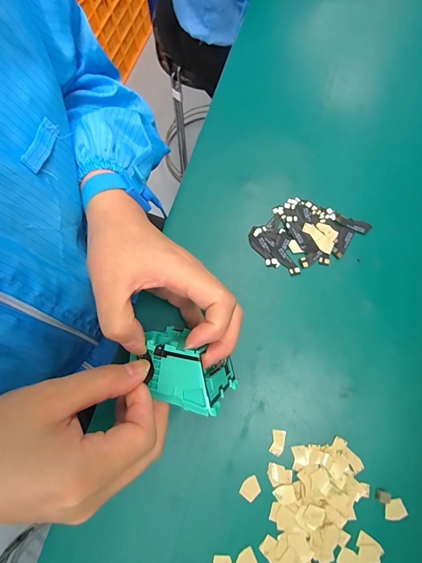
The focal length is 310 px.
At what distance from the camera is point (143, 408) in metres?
0.194

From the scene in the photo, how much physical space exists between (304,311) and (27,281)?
23.3cm

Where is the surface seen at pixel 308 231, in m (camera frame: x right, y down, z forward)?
(0.100, -0.051, 0.317)

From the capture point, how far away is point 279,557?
24.4 centimetres

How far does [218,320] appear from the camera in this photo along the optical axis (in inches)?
7.94

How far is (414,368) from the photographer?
0.286m

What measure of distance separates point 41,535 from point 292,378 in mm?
1019

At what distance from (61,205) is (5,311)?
0.279 ft

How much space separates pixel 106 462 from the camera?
160mm

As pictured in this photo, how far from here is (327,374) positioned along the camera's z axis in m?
0.279

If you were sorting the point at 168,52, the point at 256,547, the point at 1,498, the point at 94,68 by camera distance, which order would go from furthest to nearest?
1. the point at 168,52
2. the point at 94,68
3. the point at 256,547
4. the point at 1,498

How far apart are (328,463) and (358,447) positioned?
0.030 m

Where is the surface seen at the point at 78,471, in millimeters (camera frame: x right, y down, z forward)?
(-65, 93, 153)

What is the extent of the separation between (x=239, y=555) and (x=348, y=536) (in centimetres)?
8.8

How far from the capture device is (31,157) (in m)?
0.215

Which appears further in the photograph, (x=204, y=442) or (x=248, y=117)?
(x=248, y=117)

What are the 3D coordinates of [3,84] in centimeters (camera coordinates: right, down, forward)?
(-13.0, -12.3, 19.5)

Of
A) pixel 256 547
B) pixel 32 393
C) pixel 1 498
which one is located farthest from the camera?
pixel 256 547

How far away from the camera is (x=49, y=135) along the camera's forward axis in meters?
0.222

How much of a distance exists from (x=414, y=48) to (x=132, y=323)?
19.92 inches

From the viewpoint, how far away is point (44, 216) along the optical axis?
225mm

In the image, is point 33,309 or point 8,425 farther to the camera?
point 33,309

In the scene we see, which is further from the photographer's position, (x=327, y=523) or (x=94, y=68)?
(x=94, y=68)
